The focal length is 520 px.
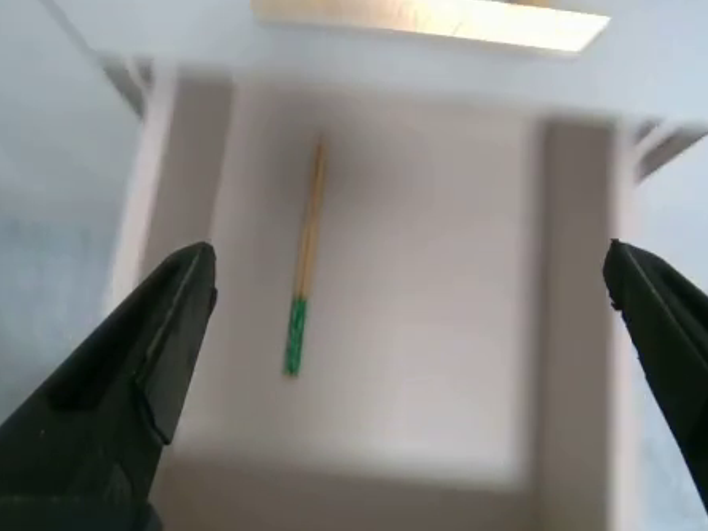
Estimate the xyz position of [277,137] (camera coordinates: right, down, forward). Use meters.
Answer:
(-0.076, -0.128, 0.522)

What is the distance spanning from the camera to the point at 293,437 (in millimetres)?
494

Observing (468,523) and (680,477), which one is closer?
(468,523)

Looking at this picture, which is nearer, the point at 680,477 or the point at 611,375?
the point at 611,375

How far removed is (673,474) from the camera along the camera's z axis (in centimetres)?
80.3

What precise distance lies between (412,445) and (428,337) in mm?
104

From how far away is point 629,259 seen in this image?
0.364ft

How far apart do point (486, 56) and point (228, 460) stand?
0.411m

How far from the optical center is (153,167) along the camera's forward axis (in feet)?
1.246

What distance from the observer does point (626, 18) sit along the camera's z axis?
223 mm

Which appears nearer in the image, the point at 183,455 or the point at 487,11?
the point at 487,11

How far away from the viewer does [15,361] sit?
836 millimetres

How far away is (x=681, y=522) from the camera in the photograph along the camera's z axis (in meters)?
0.795

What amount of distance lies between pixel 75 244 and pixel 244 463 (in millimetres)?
565

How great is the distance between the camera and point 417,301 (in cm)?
51.5

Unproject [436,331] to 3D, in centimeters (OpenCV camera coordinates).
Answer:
(8.2, 6.6, 51.0)

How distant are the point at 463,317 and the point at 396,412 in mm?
114

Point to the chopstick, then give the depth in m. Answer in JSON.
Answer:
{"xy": [304, 263], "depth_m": 0.520}
